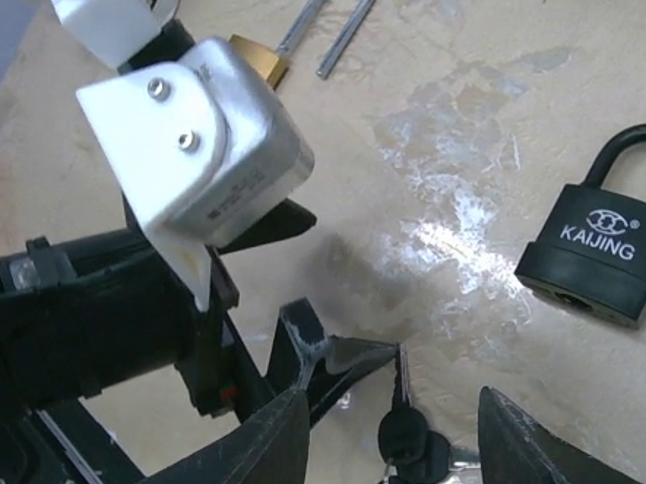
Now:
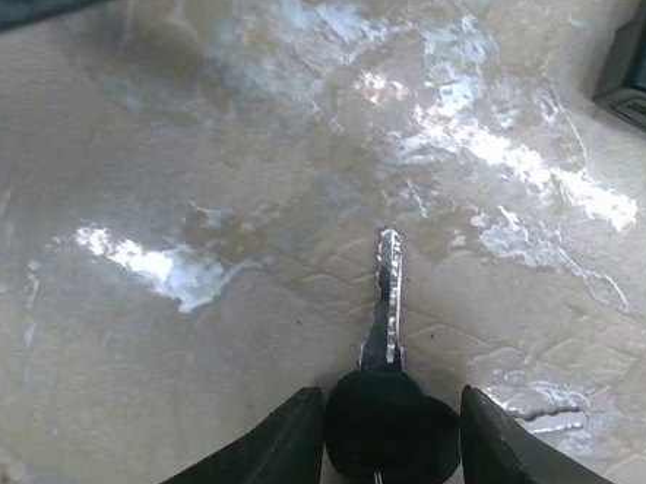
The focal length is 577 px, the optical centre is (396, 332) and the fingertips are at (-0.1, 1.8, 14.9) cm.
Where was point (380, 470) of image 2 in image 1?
[395, 462]
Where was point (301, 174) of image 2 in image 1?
[402, 316]
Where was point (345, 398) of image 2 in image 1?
[384, 422]
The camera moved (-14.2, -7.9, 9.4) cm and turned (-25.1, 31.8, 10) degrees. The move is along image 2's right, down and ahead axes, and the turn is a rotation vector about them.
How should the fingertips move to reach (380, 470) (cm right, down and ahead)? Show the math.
Same point in image 1: (395, 462)
Lens distortion: small
Without the rotation = (395, 462) rotated by (25.1, -31.8, -10) degrees = (37, 230)
Parallax in x = 37 − 380 = -343 px
Pixels from centre = 37 − 396 = -359 px
Depth = (focal length × move right − pixels from centre × move ahead) ÷ parallax = (577 × (-14.2) − (-359) × 9.4) ÷ (-343) = (-8193.4 − (-3374.6)) ÷ (-343) = -4818.8 ÷ (-343) = 14.0 cm
Right of the camera = (x − centre x) × depth ÷ focal length = (380 − 396) × 14.0 ÷ 577 = -0.4 cm
Down from the camera = (y − centre y) × depth ÷ focal length = (470 − 332) × 14.0 ÷ 577 = 3.3 cm
Offset = (right, down, depth) − fingertips = (-0.4, 3.3, 14.0) − (-0.1, 1.8, 14.9) = (-0.3, 1.5, -0.9) cm
Would the fingertips close on that exact spot? yes
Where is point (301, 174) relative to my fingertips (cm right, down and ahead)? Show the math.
Same point in image 1: (402, 316)
Lens distortion: small
Without the rotation = (402, 316) rotated by (25.1, -31.8, -10) degrees = (-15, 40)
Parallax in x = -15 − 301 = -316 px
Pixels from centre = -15 − 396 = -411 px
Depth = (focal length × move right − pixels from centre × move ahead) ÷ parallax = (577 × (-14.2) − (-411) × 9.4) ÷ (-316) = (-8193.4 − (-3863.4)) ÷ (-316) = -4330 ÷ (-316) = 13.7 cm
Right of the camera = (x − centre x) × depth ÷ focal length = (301 − 396) × 13.7 ÷ 577 = -2.3 cm
Down from the camera = (y − centre y) × depth ÷ focal length = (174 − 332) × 13.7 ÷ 577 = -3.8 cm
Offset = (right, down, depth) − fingertips = (-2.3, -3.8, 13.7) − (-0.1, 1.8, 14.9) = (-2.2, -5.6, -1.2) cm
Would the fingertips close on that exact spot? no
